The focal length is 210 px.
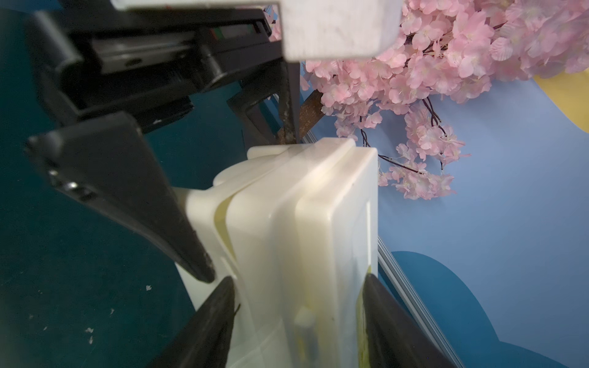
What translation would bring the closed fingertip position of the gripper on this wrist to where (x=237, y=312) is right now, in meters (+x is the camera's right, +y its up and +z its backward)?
(-0.028, -0.012, -0.005)

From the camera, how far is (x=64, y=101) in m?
0.077

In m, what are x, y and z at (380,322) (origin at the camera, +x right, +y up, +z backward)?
(0.032, -0.052, -0.077)

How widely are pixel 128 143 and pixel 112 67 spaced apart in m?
0.032

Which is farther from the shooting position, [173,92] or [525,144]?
[525,144]

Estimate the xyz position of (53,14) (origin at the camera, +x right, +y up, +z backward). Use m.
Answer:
(-0.080, 0.049, -0.068)

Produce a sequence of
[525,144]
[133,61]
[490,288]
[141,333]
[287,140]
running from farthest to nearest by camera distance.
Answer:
[490,288] > [525,144] > [141,333] > [287,140] > [133,61]

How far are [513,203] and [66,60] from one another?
2.009 feet

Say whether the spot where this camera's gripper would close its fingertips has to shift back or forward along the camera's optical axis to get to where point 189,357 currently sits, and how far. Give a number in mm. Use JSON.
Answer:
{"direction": "back", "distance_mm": 36}

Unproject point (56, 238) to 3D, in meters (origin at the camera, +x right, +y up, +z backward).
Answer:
(-0.290, -0.073, -0.251)

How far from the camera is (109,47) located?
0.256 feet

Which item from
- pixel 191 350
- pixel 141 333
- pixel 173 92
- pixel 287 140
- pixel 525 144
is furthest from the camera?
pixel 525 144

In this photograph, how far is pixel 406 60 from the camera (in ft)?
0.933

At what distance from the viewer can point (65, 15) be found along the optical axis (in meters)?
0.070

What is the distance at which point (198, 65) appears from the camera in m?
0.102

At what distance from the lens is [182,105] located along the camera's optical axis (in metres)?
0.128

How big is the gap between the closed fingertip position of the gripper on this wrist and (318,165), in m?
0.057

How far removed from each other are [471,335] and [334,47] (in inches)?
27.49

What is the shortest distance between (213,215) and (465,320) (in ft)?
2.181

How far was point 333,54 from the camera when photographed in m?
0.065

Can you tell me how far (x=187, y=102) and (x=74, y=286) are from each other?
27.4cm

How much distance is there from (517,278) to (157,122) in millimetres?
653

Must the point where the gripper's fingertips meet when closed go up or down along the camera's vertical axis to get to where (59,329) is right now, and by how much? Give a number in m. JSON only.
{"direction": "down", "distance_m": 0.103}

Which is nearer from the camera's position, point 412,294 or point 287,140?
point 287,140

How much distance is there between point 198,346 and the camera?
0.063 m

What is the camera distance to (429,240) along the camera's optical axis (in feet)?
1.645

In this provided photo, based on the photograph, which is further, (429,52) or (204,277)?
(429,52)
